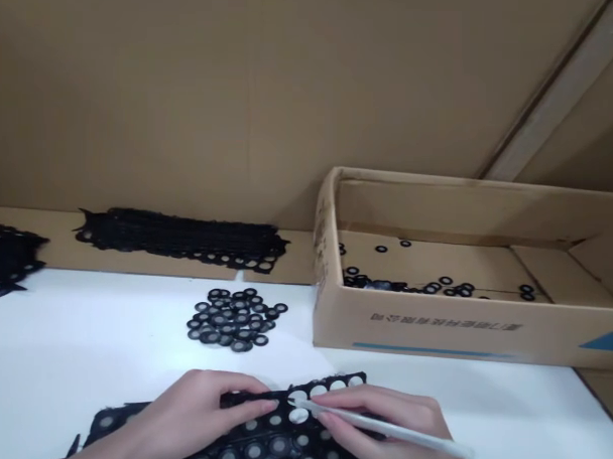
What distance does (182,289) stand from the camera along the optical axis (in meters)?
0.41

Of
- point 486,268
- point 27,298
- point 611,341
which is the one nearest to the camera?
point 611,341

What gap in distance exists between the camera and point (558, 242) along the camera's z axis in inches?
22.56

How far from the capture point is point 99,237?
489 millimetres

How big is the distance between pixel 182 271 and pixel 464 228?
18.51 inches

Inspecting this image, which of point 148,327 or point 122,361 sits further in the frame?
point 148,327

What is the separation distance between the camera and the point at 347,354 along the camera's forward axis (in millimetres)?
348

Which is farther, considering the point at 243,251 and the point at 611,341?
the point at 243,251

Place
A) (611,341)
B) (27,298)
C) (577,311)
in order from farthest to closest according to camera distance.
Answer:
(27,298) > (611,341) > (577,311)

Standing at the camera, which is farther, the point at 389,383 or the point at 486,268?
the point at 486,268

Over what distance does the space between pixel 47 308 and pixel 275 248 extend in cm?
32.3

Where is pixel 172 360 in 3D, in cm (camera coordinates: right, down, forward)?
(-14.8, 19.0, 31.5)

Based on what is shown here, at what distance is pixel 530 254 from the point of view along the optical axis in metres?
0.56

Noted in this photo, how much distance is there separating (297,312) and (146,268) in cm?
23.5

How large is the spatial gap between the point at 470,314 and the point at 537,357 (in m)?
0.16

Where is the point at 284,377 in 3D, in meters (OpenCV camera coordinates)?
(-0.024, 0.213, 0.311)

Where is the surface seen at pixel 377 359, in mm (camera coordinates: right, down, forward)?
(84, 201, 343)

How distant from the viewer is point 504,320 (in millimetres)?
278

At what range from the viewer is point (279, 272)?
0.47 meters

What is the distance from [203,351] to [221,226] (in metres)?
0.31

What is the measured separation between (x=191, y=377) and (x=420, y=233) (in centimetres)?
47.2

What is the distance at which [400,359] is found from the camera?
346mm

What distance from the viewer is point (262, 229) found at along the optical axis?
0.57 meters
